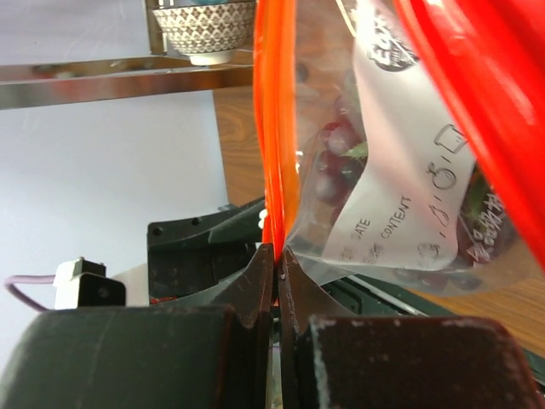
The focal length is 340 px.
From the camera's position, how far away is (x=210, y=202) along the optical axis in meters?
0.716

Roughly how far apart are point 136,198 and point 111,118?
147mm

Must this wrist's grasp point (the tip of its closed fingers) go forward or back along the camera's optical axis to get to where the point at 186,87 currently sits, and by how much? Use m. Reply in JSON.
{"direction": "forward", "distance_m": 0.188}

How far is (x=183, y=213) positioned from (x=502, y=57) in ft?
2.202

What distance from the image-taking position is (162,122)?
607mm

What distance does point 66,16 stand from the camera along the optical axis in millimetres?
484

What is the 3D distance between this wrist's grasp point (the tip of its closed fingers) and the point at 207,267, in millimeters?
136

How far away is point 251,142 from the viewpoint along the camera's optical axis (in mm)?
566

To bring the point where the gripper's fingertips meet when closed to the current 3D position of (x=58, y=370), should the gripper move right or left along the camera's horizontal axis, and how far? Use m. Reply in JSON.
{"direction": "left", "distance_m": 0.019}

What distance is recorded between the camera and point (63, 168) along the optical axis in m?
0.530

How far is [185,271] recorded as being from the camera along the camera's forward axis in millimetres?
264

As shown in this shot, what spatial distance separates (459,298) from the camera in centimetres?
34.5

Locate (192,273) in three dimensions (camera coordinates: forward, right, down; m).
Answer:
(0.265, -0.069, 0.050)

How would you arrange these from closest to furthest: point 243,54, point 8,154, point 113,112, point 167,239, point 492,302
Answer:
point 167,239, point 492,302, point 243,54, point 8,154, point 113,112

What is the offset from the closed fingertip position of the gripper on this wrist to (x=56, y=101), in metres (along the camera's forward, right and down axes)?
(0.126, -0.184, -0.108)

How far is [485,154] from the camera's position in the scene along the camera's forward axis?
6.1 centimetres

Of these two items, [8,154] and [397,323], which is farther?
[8,154]

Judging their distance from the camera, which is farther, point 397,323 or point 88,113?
point 88,113

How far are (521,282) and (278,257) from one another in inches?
10.76

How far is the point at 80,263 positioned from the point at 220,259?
10.2 centimetres

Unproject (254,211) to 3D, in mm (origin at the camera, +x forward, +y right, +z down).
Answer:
(240, -18, 1)

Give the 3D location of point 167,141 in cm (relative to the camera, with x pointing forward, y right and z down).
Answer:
(62.2, -20.9, -12.6)

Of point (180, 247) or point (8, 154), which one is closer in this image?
point (180, 247)

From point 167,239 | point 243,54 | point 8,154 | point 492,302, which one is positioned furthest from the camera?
point 8,154

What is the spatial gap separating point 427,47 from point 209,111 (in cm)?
63.2

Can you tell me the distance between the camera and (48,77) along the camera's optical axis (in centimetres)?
41.9

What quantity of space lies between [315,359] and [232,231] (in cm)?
22.9
